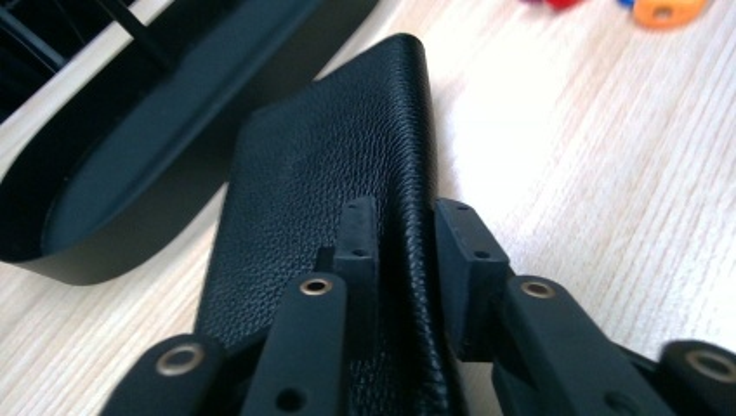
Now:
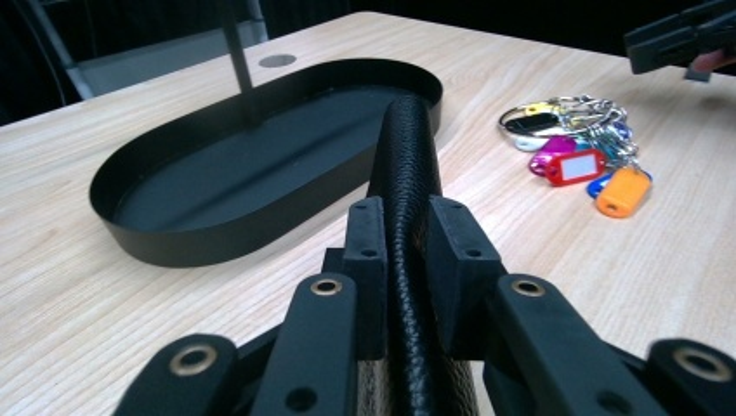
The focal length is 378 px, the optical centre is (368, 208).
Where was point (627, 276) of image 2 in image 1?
[699, 129]
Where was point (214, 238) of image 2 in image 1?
[107, 244]
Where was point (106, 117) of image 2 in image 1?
[43, 116]
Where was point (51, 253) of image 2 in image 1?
out of view
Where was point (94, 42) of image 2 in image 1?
[77, 29]
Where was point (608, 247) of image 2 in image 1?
[660, 86]
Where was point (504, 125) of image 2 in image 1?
out of view
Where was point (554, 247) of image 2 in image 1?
[564, 114]
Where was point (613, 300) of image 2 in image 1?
[674, 182]
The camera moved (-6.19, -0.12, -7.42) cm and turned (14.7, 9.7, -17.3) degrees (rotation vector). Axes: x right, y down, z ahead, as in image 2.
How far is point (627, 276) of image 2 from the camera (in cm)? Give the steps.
Same point in image 1: (699, 129)
Lens distortion: small
Without the rotation = (699, 129) rotated by (-14.7, -9.7, 17.3) degrees = (597, 311)
Shift in y = 311 - 276 = 35 px
Pixels from centre = 311 - 208 = 103 px
Depth = (focal length * move down - pixels from centre * move ahead) / shift = (378 * (-0.12) - 103 * (-7.42)) / 35 = (-45.36 - (-764.26)) / 35 = 718.9 / 35 = 20.5 cm
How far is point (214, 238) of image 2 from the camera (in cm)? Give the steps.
Same point in image 1: (107, 244)
Lens distortion: small
Without the rotation = (107, 244) rotated by (-14.7, -9.7, 17.3) degrees = (-27, 251)
Shift in x = -27 - 214 = -241 px
Pixels from centre = -27 - 368 = -395 px
Depth = (focal length * move right - pixels from centre * move ahead) / shift = (378 * (-6.19) - (-395) * (-7.42)) / (-241) = (-2339.82 - 2930.9) / (-241) = -5270.72 / (-241) = 21.9 cm
